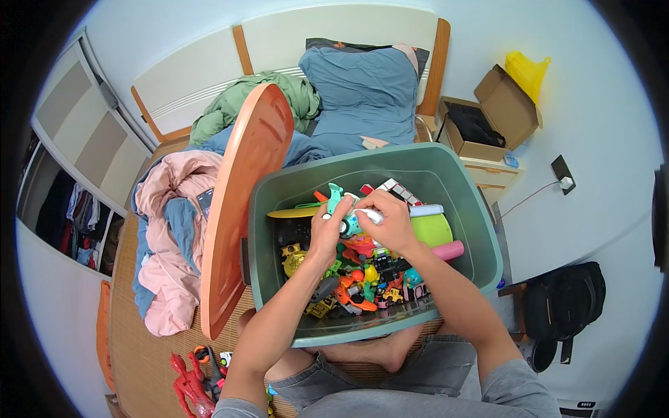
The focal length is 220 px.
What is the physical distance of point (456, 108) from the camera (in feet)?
2.464

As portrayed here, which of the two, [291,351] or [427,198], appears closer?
[291,351]

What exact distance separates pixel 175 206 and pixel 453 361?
0.914 m

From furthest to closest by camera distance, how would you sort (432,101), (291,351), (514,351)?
(432,101)
(291,351)
(514,351)

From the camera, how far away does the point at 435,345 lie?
469mm

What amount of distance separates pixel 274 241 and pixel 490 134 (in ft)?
2.962

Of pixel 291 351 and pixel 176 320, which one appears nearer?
pixel 291 351

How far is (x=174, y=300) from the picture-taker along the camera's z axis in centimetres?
54.7

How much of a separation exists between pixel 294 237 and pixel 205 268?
0.795ft

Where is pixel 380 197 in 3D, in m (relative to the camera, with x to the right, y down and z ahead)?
(0.060, -0.033, 0.341)

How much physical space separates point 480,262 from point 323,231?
0.366 m

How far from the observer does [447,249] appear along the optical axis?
0.486m

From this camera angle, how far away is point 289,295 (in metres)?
0.322

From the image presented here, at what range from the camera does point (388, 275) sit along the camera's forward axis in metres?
0.542

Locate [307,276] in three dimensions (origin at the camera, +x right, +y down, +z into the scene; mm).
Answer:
(-57, 94, 332)

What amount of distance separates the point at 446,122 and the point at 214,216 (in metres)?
0.914

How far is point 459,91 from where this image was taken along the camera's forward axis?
0.735 meters

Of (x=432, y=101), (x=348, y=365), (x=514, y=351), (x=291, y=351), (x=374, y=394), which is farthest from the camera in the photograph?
(x=432, y=101)

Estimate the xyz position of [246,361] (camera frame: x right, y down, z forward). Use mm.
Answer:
(-146, 218, 248)

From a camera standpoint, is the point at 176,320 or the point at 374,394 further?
the point at 176,320

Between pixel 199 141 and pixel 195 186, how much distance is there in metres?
0.351

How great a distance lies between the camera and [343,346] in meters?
0.511

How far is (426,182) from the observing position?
59.3 cm
